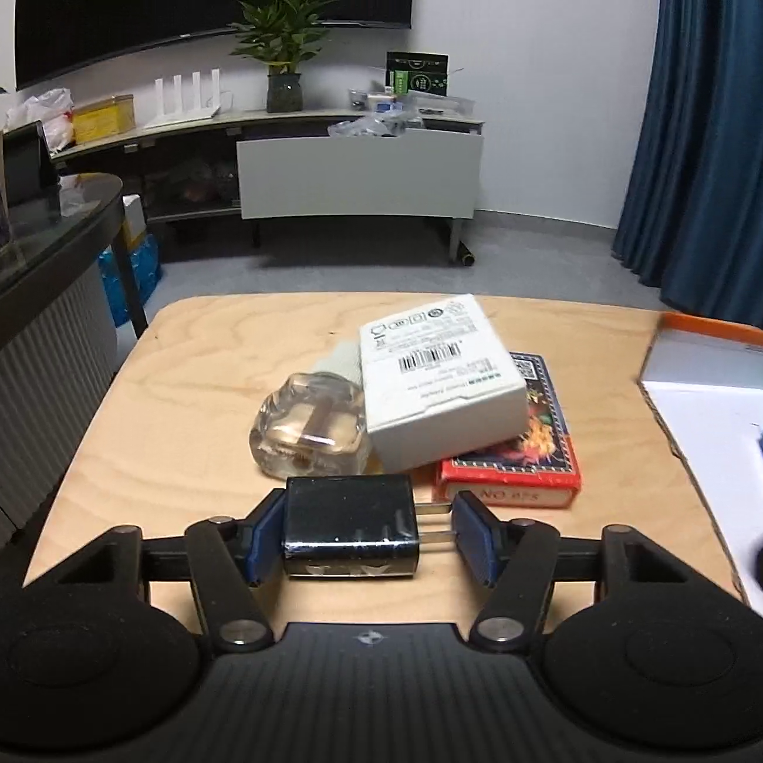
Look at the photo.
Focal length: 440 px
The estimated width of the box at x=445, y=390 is 0.063 metres.
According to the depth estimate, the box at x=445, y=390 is 0.171 metres from the camera.
